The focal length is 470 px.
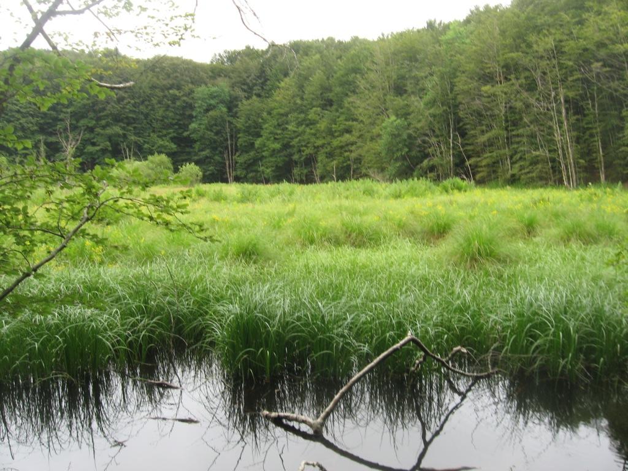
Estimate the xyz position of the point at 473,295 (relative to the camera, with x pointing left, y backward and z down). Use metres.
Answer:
(-1.47, -4.32, 0.56)

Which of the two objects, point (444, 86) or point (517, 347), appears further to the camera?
point (444, 86)

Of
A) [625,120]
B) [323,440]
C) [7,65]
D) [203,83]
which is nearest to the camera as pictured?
[7,65]

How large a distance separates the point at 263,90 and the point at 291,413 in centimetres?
3893

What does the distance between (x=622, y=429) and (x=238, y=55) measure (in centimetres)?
4153

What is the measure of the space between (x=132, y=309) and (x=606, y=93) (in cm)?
2255

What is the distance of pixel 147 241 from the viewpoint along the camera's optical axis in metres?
6.94

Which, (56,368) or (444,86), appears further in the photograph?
(444,86)

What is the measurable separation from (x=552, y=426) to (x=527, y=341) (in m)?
0.77

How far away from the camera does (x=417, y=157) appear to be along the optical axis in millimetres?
28469

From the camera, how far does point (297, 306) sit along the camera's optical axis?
13.2ft

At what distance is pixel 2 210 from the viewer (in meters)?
2.45

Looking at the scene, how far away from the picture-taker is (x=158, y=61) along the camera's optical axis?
344 centimetres

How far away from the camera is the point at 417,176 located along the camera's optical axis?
27.5 metres

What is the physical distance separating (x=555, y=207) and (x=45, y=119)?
28.7 metres

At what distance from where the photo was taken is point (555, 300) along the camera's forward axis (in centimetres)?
383

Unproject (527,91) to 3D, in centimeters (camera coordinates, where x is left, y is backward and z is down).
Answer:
(-1047, -2294, -710)

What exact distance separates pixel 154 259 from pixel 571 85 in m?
21.2

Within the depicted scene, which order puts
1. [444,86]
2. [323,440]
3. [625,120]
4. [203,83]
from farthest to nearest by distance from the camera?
[203,83] → [444,86] → [625,120] → [323,440]

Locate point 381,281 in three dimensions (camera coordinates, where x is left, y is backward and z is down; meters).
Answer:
(-0.73, -5.02, 0.50)

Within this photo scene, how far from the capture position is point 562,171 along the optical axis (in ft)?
73.0

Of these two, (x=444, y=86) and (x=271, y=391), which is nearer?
(x=271, y=391)

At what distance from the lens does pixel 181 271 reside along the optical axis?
5207 mm
